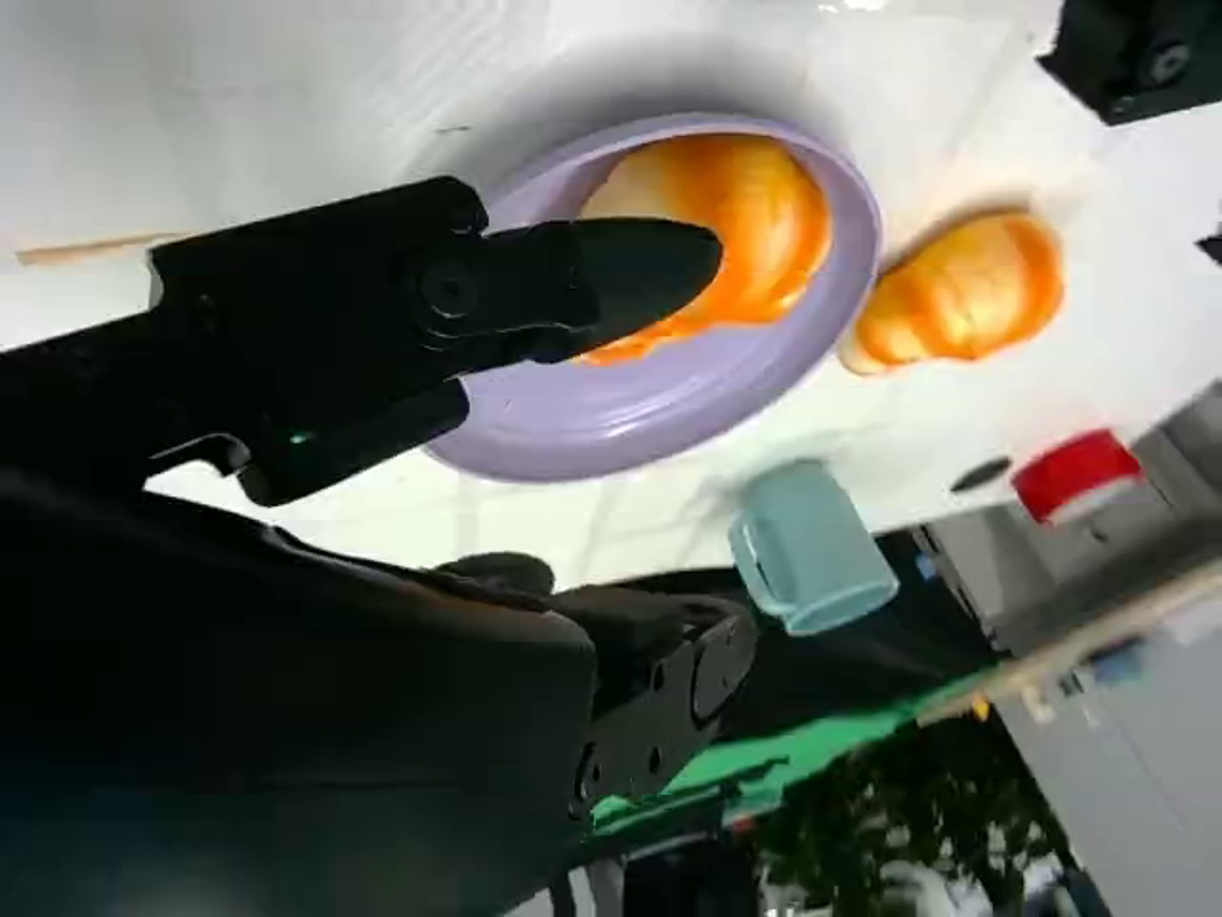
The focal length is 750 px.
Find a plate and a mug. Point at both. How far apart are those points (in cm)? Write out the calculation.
Plate: at (631, 409), depth ≈ 35.8 cm
Mug: at (812, 545), depth ≈ 46.5 cm
Offset across the image ≈ 13.8 cm
Depth offset = 46.5 - 35.8 = 10.7 cm
Straight-line distance = sqrt(offset across the image^2 + depth offset^2) = sqrt(13.8^2 + 10.7^2) = 17.5 cm
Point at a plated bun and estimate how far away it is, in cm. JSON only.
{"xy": [736, 213], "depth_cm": 22.6}
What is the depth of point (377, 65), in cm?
19.2
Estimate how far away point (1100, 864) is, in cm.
223.6
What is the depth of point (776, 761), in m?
1.083
